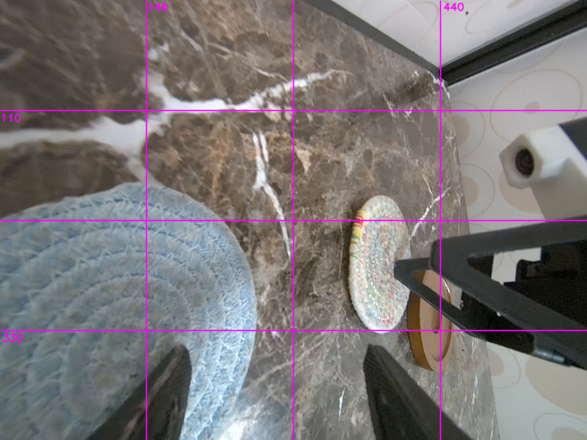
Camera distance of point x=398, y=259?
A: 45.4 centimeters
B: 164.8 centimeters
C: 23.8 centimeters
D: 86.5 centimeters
C

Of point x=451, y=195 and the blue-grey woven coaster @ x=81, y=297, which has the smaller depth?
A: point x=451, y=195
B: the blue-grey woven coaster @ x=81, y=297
B

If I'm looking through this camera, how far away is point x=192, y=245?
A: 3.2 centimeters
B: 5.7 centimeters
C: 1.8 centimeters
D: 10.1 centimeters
D

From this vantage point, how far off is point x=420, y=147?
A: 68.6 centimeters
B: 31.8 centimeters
B

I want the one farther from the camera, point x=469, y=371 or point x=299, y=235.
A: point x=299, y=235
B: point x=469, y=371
B

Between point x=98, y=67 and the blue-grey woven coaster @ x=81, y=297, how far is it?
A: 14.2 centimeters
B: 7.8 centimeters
B

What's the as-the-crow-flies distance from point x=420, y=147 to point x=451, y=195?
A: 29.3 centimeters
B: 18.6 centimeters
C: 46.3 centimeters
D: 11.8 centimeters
D

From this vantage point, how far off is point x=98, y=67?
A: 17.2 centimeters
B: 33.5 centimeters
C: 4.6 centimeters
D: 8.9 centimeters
D

